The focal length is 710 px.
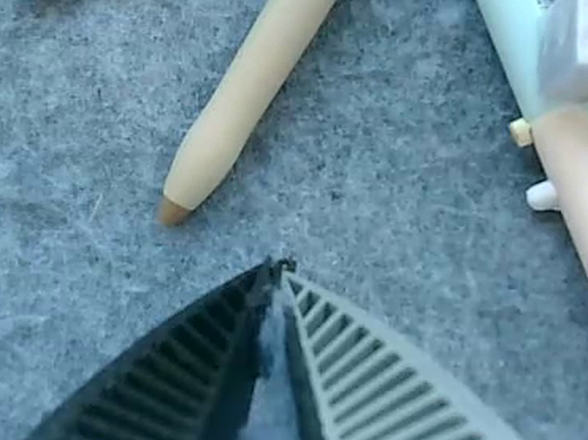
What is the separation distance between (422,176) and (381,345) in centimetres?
4.9

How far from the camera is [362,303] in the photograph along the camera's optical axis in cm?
14.7

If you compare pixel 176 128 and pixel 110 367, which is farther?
pixel 176 128

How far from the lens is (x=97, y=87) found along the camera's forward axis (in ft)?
0.51

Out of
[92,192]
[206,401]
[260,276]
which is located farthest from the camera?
[92,192]

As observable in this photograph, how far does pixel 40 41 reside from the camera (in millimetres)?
159

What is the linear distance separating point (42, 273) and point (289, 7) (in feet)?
0.25

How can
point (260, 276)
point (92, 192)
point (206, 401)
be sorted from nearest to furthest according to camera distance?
point (206, 401)
point (260, 276)
point (92, 192)

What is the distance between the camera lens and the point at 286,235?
14.9 cm

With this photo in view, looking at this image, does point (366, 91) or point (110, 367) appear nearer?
point (110, 367)

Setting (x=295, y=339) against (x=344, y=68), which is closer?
(x=295, y=339)

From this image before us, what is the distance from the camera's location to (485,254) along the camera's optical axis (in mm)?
145

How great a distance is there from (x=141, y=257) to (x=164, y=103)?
0.110 feet

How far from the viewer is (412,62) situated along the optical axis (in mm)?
151

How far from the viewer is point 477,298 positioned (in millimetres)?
144

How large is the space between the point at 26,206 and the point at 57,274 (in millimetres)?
17

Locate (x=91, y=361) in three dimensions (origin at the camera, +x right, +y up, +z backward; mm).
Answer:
(-42, -29, -151)

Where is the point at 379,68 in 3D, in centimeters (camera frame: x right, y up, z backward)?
(1.8, 3.2, -15.1)

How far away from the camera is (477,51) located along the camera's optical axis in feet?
0.49

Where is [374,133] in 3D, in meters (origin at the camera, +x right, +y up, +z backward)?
(0.017, 0.018, -0.150)

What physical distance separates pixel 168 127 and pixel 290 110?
2.7 cm

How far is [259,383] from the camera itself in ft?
0.43

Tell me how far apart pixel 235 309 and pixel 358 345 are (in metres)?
0.02
